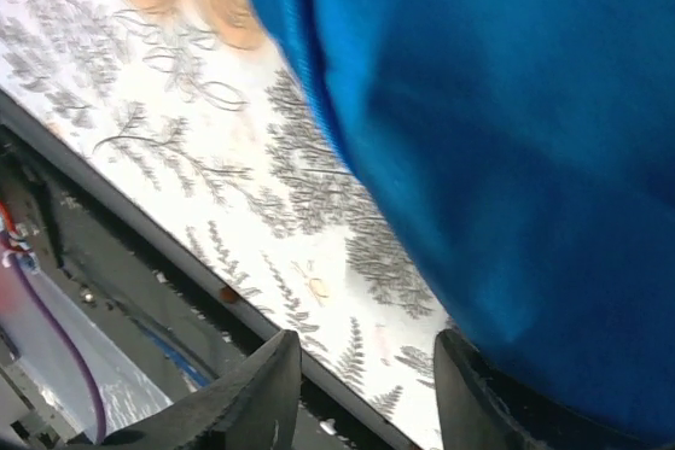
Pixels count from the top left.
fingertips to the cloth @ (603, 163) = 3.1 in
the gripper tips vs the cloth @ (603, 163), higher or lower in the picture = lower
